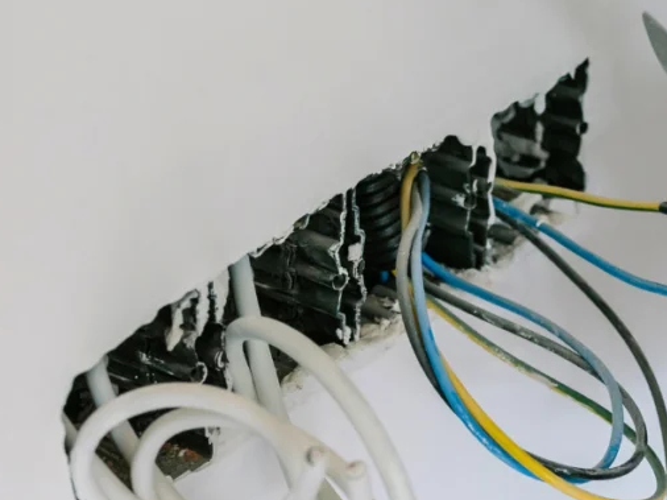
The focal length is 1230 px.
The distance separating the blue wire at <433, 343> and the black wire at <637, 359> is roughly 4.5 in.
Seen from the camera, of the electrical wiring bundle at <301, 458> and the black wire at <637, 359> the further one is the black wire.
